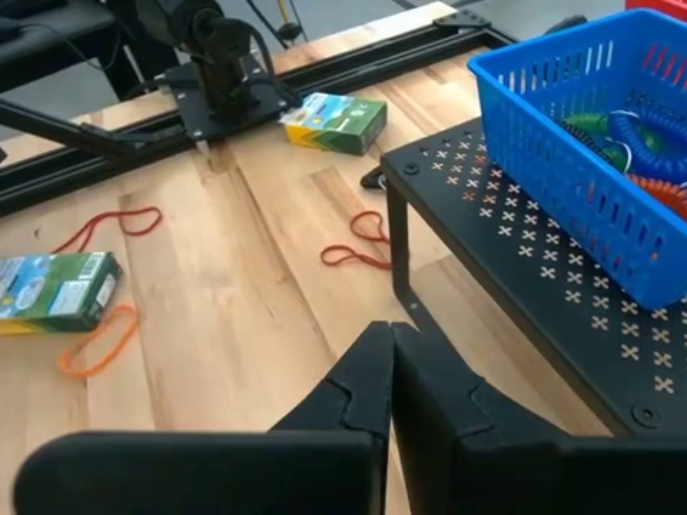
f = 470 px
1. How far from the camera would you say point (588, 352) is in m? Just the number.
0.182
2. Tell me the distance from the viewpoint to point (354, 209). Measure in m. Just the number.
0.460
3. closest to cam between point (683, 236) and point (640, 366)?
point (683, 236)
4. How much distance separates the camera from point (534, 289) in m? Just the number.
0.206
